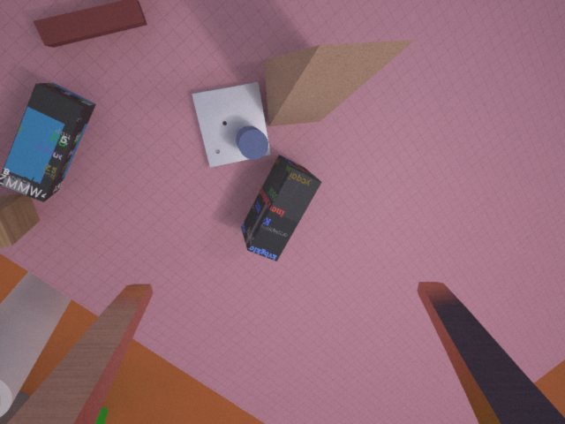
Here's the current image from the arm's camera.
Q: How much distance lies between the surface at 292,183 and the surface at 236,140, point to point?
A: Roughly 3 inches.
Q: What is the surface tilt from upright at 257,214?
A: Roughly 0°.
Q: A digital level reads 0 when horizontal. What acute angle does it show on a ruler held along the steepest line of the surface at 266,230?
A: Roughly 0°.
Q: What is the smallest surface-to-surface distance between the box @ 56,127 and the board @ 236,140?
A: Roughly 4 inches.
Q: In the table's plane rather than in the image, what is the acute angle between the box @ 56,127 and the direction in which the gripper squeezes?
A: Roughly 58°.
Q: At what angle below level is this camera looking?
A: Roughly 65°.
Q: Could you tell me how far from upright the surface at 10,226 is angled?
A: Roughly 0°.
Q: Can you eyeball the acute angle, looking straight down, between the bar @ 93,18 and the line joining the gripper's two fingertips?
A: Roughly 13°.
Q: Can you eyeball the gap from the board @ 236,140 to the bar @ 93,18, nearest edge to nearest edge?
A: Roughly 3 inches.
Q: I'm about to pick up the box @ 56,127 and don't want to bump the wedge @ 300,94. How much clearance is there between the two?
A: Roughly 7 inches.
